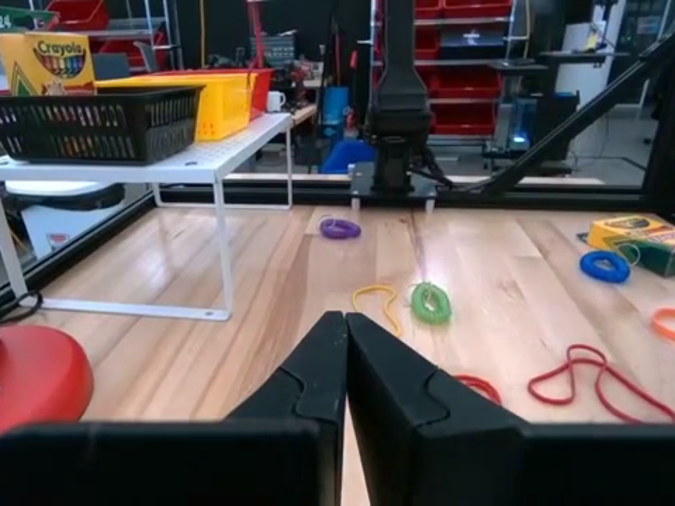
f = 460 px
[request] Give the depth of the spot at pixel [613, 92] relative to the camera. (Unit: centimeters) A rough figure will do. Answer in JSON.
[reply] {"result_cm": 60}
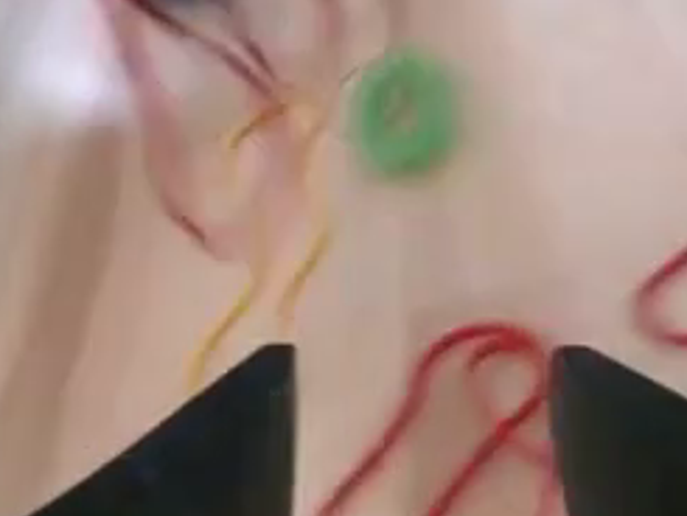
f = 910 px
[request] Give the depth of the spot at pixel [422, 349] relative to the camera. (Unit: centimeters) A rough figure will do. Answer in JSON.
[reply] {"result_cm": 25}
